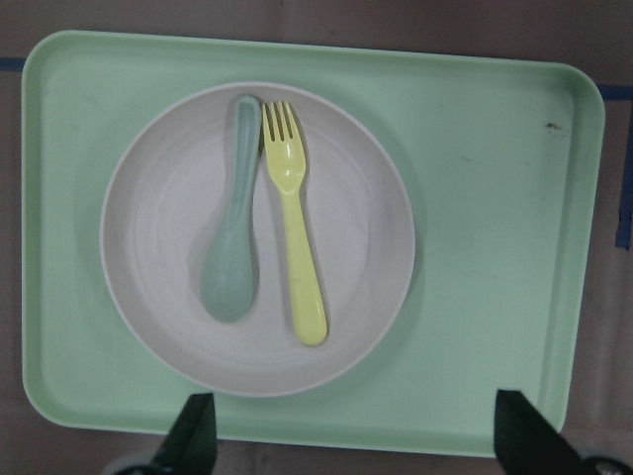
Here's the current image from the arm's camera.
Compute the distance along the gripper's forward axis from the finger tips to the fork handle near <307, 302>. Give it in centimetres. 15.1
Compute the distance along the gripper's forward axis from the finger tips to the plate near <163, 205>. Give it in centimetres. 15.9
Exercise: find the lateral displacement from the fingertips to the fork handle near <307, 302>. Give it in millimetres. 21 to the left
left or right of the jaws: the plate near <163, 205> left
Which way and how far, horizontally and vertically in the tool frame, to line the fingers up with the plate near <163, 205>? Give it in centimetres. 11.8 to the left, then 6.6 up
